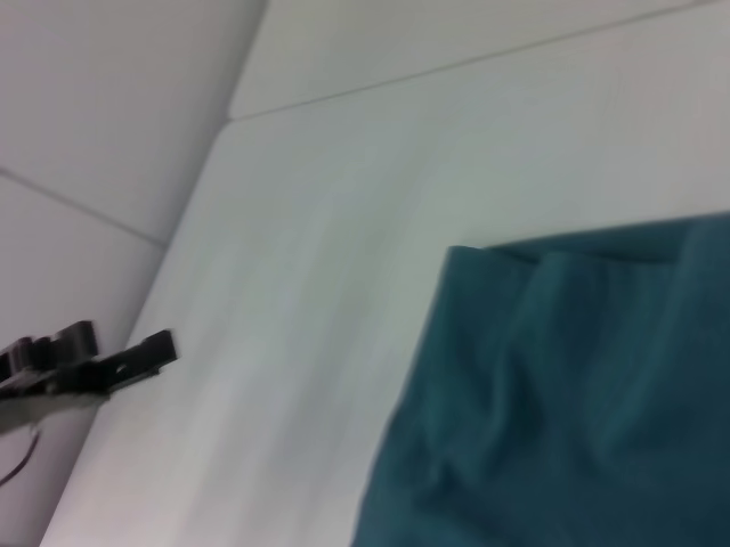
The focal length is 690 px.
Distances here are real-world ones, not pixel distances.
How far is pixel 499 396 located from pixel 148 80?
630mm

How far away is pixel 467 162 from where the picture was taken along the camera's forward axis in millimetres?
482

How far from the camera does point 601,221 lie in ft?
1.239

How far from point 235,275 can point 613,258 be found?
406 millimetres

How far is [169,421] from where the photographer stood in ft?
2.136

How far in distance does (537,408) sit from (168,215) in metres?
0.624

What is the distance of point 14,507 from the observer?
2.533 feet

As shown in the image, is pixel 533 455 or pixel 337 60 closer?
pixel 533 455

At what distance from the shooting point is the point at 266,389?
55.3 cm

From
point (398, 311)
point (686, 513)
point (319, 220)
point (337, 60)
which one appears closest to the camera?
point (686, 513)

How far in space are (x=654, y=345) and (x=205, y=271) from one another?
506mm

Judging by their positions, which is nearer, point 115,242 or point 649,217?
point 649,217

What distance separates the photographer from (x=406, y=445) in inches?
16.41

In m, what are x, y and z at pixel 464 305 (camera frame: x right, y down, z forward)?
(0.058, 0.018, 0.428)

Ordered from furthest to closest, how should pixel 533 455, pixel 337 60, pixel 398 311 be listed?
pixel 337 60, pixel 398 311, pixel 533 455

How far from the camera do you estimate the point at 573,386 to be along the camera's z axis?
0.346m

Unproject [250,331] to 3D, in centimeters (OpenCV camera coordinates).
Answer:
(-10.7, 4.8, 61.1)

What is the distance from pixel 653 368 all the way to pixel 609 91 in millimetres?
176

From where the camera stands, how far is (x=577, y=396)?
0.343 metres

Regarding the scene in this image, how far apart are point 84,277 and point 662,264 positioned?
671mm

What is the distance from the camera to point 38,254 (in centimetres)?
77.8

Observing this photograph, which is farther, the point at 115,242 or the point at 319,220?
the point at 115,242

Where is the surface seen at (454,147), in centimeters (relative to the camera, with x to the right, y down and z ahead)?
(6.0, -9.3, 49.8)
